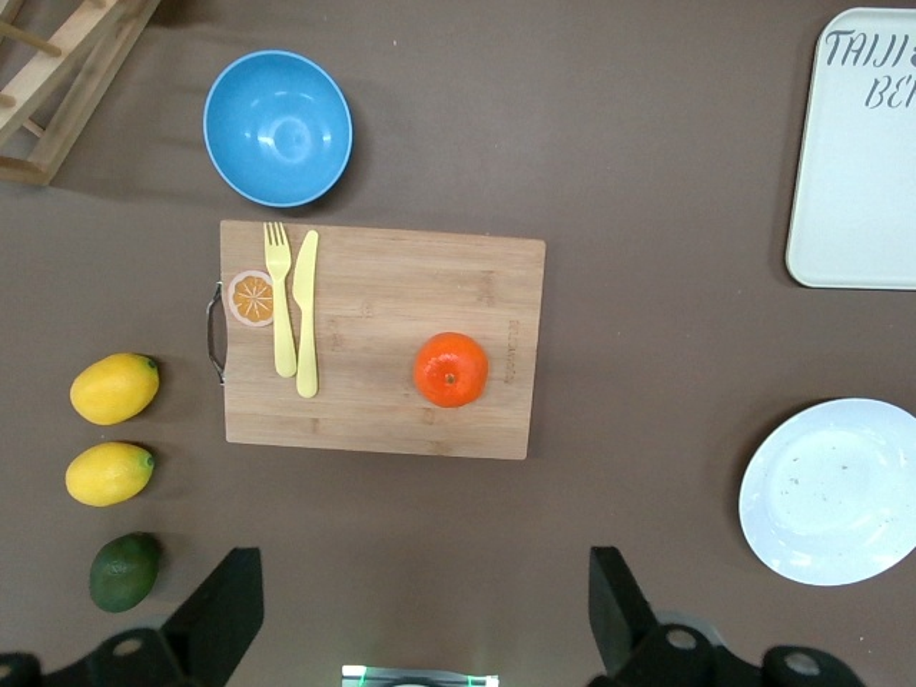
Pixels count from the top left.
Input: If you average the pixel positions of the dark green fruit at pixel (125,566) and the orange at pixel (450,364), is the result to the left or right of the orange at pixel (450,364)?
Output: Left.
Input: Which side edge of the image is the white plate at pixel (827,487) not close to, right or left?
Output: Left.
Input: If the orange at pixel (450,364) started tipping sideways toward the dark green fruit at pixel (125,566), which side of the orange at pixel (450,364), right or left as the camera sees it, would need a brace?
Output: Left.
